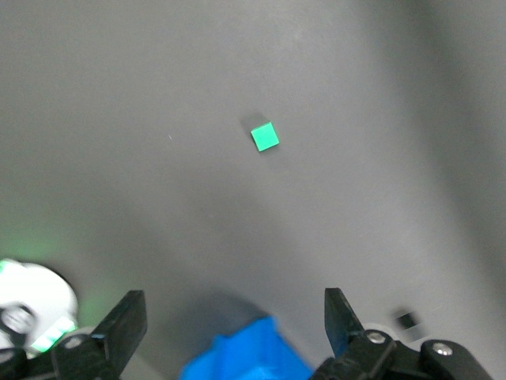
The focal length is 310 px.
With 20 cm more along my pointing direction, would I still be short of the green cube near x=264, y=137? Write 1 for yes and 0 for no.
1
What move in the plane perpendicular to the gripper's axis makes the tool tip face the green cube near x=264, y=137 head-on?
Right: 2.5 cm / up: 12.4 cm
